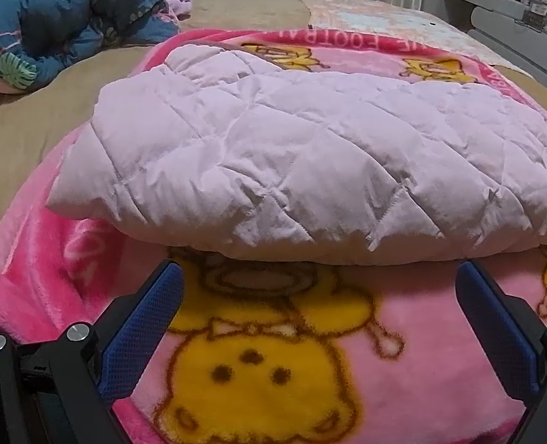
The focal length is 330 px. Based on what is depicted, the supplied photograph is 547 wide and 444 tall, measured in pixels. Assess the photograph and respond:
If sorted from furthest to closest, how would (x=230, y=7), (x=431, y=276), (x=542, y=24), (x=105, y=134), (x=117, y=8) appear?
(x=542, y=24) > (x=230, y=7) > (x=117, y=8) > (x=431, y=276) > (x=105, y=134)

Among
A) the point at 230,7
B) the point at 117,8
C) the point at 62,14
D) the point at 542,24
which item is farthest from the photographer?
the point at 542,24

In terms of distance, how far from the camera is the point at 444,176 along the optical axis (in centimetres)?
23.0

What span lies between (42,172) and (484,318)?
1.524 feet

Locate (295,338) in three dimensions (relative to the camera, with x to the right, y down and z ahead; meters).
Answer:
(0.014, 0.088, 0.240)

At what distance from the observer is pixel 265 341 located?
0.238m

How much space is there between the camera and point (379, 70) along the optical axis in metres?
0.653

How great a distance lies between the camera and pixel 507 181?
0.767ft

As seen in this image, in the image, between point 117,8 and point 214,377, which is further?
point 117,8

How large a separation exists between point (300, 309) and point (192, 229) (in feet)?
0.341

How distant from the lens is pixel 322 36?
0.734 m

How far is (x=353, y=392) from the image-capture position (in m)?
0.214

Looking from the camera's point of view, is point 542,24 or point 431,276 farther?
point 542,24

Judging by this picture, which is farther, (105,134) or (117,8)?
(117,8)

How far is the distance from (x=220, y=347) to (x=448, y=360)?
17.4cm

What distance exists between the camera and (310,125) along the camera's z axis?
0.247 metres

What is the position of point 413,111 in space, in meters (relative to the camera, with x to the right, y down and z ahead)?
(0.131, -0.103, 0.281)

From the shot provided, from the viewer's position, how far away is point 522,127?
11.46 inches

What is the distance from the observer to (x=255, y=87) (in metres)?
0.306

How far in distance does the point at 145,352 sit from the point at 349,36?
2.799ft

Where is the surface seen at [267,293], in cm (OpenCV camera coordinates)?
(-0.6, 5.7, 26.1)

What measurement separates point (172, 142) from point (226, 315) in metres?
0.135

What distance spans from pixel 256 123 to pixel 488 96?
321 mm
